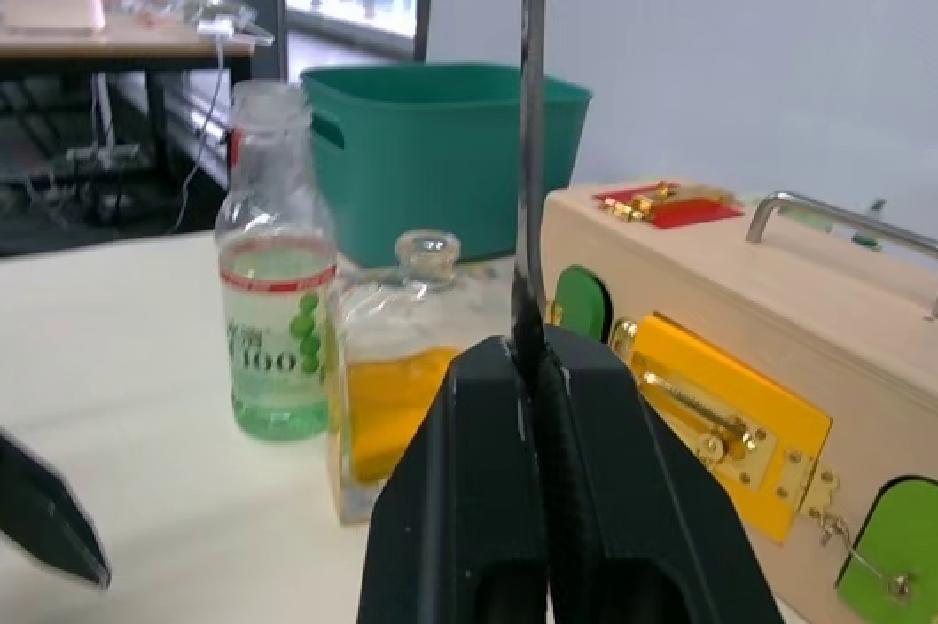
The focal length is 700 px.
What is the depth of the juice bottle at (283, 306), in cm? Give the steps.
Actual span ≈ 19.9 cm
Edge pixels: (261, 79), (297, 439)
Span in pixels = √((297 − 261)² + (439 − 79)²) = 362 px
Depth = focal length × actual span ÷ span in pixels = 700 × 19.9 ÷ 362 = 38.5 cm
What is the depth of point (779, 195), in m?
0.366
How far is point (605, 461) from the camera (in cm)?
6.6
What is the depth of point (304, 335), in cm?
37.9
